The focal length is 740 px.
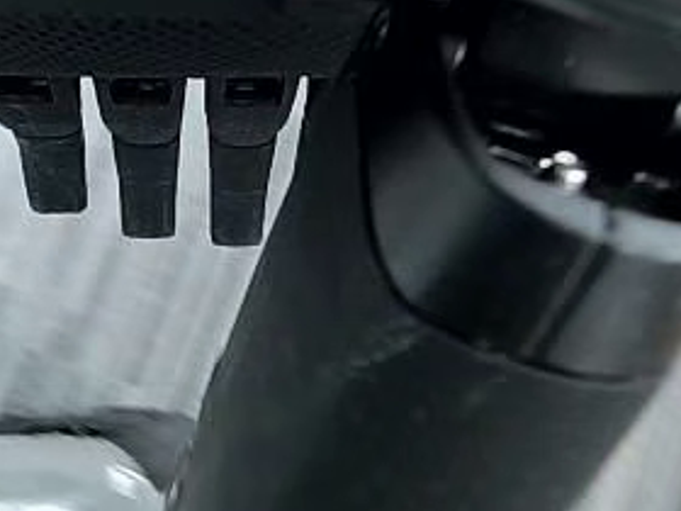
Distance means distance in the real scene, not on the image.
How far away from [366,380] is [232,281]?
0.543 m

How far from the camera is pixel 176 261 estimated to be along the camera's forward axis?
1.937ft

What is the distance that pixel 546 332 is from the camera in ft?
0.210

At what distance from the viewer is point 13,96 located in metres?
0.119

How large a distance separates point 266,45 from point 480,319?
0.116 feet

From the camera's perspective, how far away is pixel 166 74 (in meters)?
0.093

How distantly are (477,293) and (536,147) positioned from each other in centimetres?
1.5

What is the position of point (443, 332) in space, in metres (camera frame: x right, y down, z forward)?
(0.009, 0.006, 0.067)

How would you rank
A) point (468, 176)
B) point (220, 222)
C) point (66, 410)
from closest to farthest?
1. point (468, 176)
2. point (220, 222)
3. point (66, 410)

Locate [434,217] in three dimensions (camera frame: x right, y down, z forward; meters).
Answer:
(0.007, -0.003, 0.064)

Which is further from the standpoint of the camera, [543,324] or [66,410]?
[66,410]

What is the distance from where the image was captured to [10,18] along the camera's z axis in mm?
66

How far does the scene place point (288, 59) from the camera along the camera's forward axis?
80 millimetres

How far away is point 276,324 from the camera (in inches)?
3.21

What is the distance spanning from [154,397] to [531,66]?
558mm

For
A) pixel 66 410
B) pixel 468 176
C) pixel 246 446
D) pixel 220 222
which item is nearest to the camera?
pixel 468 176

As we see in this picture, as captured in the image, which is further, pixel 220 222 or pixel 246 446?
pixel 220 222

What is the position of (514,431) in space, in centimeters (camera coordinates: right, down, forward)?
(1.5, 1.6, 7.1)

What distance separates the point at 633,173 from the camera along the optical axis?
0.069 m

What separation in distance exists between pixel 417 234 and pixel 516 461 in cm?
2.4

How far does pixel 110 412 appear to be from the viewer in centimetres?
56.7
